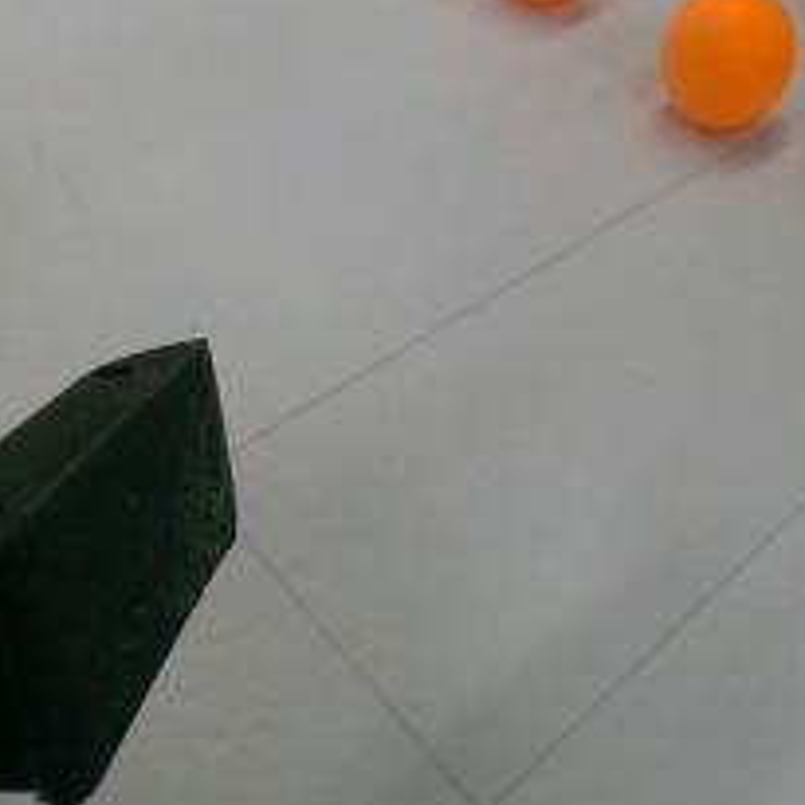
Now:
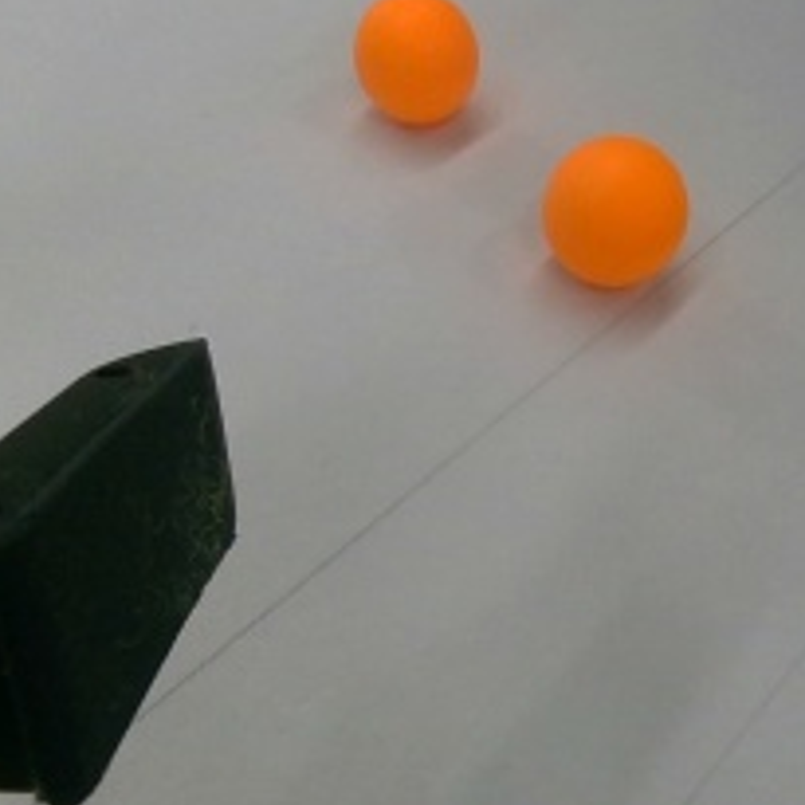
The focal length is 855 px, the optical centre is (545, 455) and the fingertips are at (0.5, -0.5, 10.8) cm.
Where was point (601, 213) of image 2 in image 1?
[717, 51]
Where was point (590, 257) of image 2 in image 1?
[703, 96]
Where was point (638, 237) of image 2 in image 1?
[749, 77]
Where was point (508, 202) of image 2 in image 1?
[621, 68]
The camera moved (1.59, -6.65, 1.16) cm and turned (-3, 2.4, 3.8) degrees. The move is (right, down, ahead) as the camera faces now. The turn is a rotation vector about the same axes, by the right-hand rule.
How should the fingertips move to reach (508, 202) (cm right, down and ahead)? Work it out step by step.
Match in image 1: (621, 68)
Lens distortion: small
Without the rotation = (621, 68) rotated by (3, -2.4, -3.8) degrees = (559, 11)
Parallax in y = 11 - 202 = -191 px
Pixels from centre = 11 - 455 = -444 px
Depth = (focal length * move down - pixels from centre * move ahead) / parallax = (855 * (-6.65) - (-444) * 1.16) / (-191) = (-5685.75 - (-515.04)) / (-191) = -5170.71 / (-191) = 27.1 cm
Right of the camera = (x - centre x) * depth / focal length = (508 - 545) * 27.1 / 855 = -1.2 cm
Down from the camera = (y - centre y) * depth / focal length = (202 - 455) * 27.1 / 855 = -8.0 cm
Offset = (right, down, depth) - fingertips = (-1.2, -8.0, 27.1) - (0.5, -0.5, 10.8) = (-1.7, -7.5, 16.3) cm
Between the fingers? no
